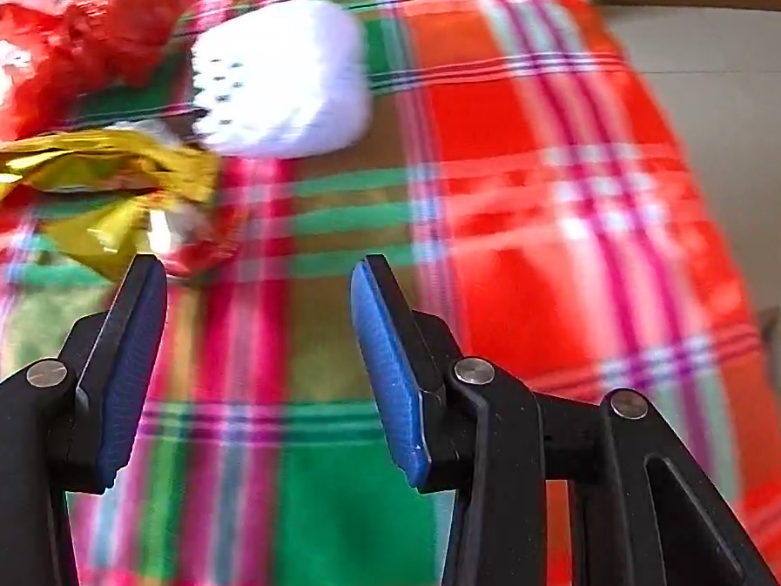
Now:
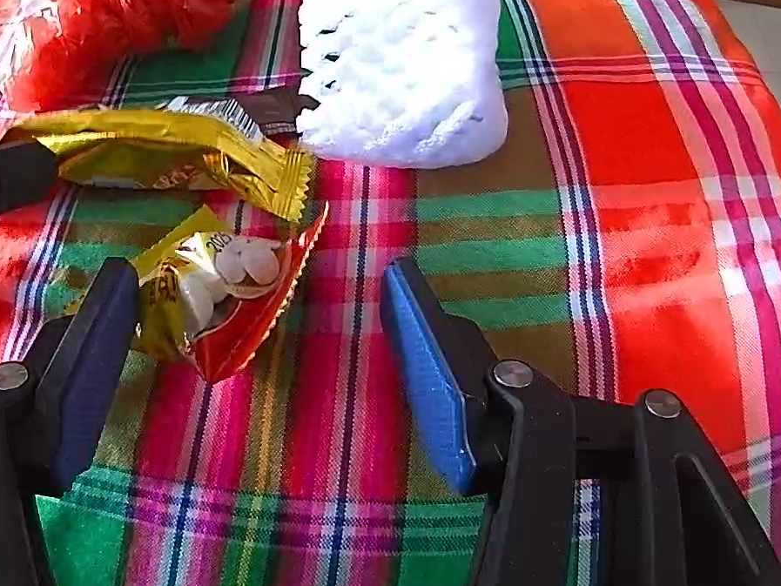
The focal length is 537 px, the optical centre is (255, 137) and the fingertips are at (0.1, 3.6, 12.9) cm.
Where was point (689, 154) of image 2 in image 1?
[533, 131]
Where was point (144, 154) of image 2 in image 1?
[92, 164]
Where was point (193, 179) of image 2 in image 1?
[131, 180]
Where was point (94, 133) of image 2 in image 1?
[54, 151]
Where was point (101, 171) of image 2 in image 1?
[62, 179]
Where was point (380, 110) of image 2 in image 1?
[255, 113]
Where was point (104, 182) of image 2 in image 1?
[64, 188]
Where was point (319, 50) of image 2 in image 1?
[209, 74]
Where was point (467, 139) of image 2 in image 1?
[321, 130]
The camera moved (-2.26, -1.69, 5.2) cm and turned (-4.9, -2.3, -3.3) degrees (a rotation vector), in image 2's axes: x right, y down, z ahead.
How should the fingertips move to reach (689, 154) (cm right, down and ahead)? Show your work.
Match in image 1: (533, 131)
Lens distortion: too large to triangulate
Estimated depth ≈ 13.0 cm
Right of the camera ≈ 13.9 cm
Down from the camera ≈ 0.5 cm
Offset = (right, down, depth) − fingertips = (13.9, 0.5, 13.0) − (0.1, 3.6, 12.9) = (13.8, -3.1, 0.1) cm
Would the fingertips close on that exact spot? no
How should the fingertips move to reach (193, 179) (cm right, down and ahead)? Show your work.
Match in image 1: (131, 180)
Lens distortion: small
With the camera's turn undone = (131, 180) rotated by (4.9, 2.3, 3.3) degrees = (153, 127)
Disparity in y = 127 − 179 = -52 px
Pixels from centre = 127 − 137 = -10 px
Depth = (focal length × move down − pixels from centre × move ahead) ÷ disparity = (537 × (-1.69) − (-10) × 5.2) ÷ (-52) = (-907.53 − (-52)) ÷ (-52) = -855.53 ÷ (-52) = 16.5 cm
Right of the camera = (x − centre x) × depth ÷ focal length = (193 − 255) × 16.5 ÷ 537 = -1.9 cm
Down from the camera = (y − centre y) × depth ÷ focal length = (179 − 137) × 16.5 ÷ 537 = 1.3 cm
Offset = (right, down, depth) − fingertips = (-1.9, 1.3, 16.5) − (0.1, 3.6, 12.9) = (-2.0, -2.3, 3.6) cm
Would the fingertips close on that exact spot? no
